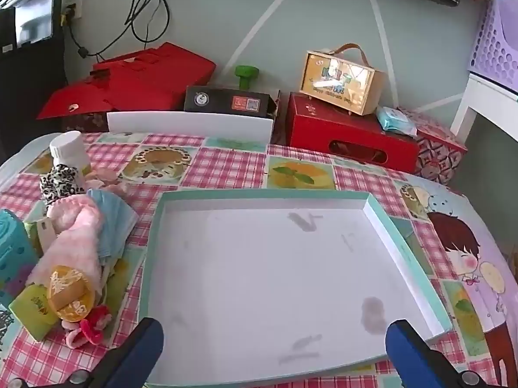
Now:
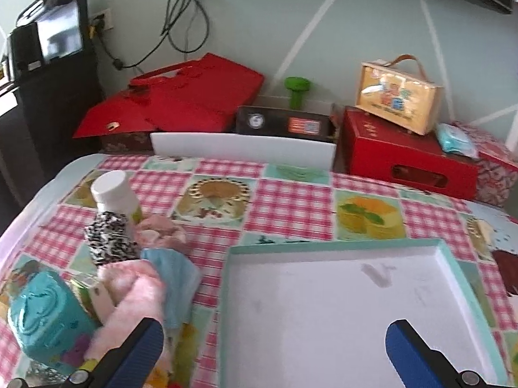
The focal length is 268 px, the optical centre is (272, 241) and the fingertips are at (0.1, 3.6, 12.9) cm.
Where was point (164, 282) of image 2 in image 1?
[102, 214]
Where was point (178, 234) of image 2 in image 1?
[120, 185]
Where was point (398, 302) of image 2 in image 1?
[323, 246]
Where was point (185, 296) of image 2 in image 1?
[121, 234]
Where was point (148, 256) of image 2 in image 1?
[91, 195]
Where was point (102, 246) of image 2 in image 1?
[53, 190]
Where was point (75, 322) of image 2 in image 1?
[21, 247]
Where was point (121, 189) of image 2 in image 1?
[75, 146]
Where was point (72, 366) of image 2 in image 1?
[13, 296]
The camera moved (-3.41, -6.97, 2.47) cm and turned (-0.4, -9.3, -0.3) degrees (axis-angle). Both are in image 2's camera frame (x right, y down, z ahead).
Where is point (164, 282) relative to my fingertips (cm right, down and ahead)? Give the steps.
Same point in image 1: (102, 214)
Lens distortion: too large to triangulate
Estimated depth ≈ 24.2 cm
Right of the camera ≈ -10.4 cm
Down from the camera ≈ 3.9 cm
Offset = (right, down, depth) − fingertips = (-10.4, 3.9, 24.2) − (0.1, 3.6, 12.9) = (-10.5, 0.3, 11.3) cm
Would the fingertips close on that exact spot? no
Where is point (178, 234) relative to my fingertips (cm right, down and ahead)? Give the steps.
Same point in image 1: (120, 185)
Lens distortion: too large to triangulate
Estimated depth ≈ 31.6 cm
Right of the camera ≈ -11.6 cm
Down from the camera ≈ -1.0 cm
Offset = (right, down, depth) − fingertips = (-11.6, -1.0, 31.6) − (0.1, 3.6, 12.9) = (-11.7, -4.6, 18.7) cm
Would the fingertips close on that exact spot? no
